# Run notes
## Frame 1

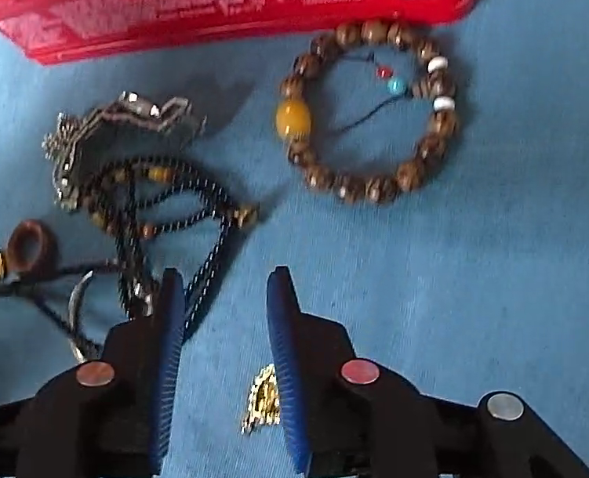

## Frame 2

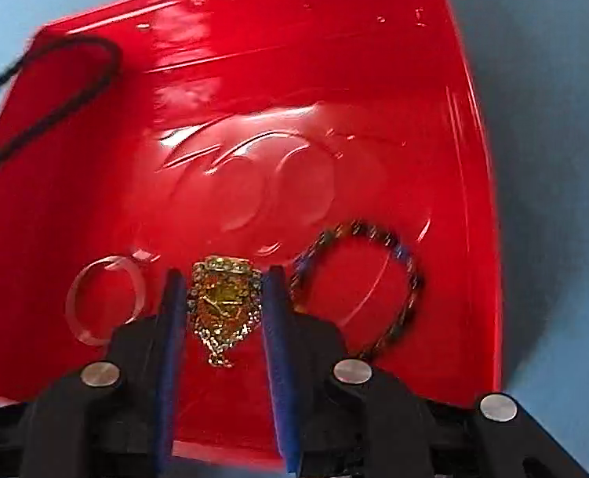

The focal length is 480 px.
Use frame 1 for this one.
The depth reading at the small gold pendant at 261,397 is 0.162 meters.
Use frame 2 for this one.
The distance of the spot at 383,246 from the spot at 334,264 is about 0.024 meters.
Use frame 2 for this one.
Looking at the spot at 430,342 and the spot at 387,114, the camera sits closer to the spot at 430,342.
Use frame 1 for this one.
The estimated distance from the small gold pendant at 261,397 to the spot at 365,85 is 0.123 meters.
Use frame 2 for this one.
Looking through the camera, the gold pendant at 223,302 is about 0.125 meters away.
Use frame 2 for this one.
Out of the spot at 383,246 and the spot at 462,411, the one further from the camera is the spot at 383,246.
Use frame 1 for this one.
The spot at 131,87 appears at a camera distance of 0.217 meters.
